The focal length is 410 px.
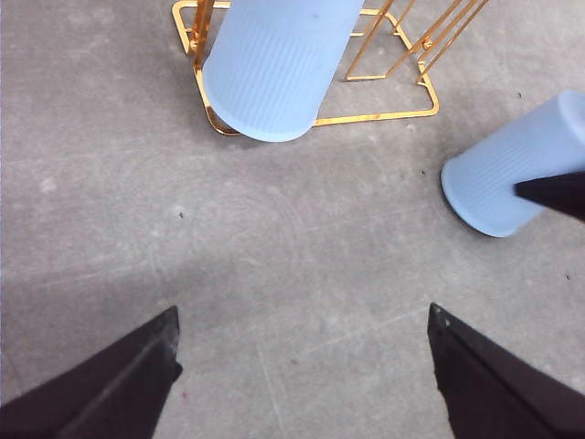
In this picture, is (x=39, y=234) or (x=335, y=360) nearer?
(x=39, y=234)

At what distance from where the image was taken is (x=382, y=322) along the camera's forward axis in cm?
29.9

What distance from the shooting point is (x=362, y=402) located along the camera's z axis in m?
0.270

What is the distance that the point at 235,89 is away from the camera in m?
0.250

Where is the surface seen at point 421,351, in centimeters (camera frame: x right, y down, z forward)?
(8.5, 9.6, 30.0)

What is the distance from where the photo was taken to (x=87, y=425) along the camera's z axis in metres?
0.077

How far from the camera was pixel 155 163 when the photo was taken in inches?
11.30

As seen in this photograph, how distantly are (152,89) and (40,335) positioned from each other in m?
0.182

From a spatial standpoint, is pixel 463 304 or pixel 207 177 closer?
pixel 207 177

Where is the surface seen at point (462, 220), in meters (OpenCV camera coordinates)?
(0.138, 0.002, 0.366)

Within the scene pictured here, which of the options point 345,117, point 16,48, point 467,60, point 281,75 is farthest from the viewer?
point 467,60

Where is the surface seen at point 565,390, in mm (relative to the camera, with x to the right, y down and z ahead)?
(50, 33, 80)

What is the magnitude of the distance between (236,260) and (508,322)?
0.227 meters

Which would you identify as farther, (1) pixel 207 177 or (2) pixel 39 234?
(1) pixel 207 177

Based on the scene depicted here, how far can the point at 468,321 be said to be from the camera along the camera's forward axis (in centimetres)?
32.5

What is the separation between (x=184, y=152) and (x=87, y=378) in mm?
232

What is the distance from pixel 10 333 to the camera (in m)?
0.219

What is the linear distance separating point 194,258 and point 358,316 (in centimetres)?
12.1

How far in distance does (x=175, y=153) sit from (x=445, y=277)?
0.749 ft

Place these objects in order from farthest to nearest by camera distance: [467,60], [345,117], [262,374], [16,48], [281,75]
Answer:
[467,60], [345,117], [16,48], [262,374], [281,75]

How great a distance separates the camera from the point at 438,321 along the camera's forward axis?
11.3 centimetres

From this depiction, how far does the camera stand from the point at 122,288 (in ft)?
0.811

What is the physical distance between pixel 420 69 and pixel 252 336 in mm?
317
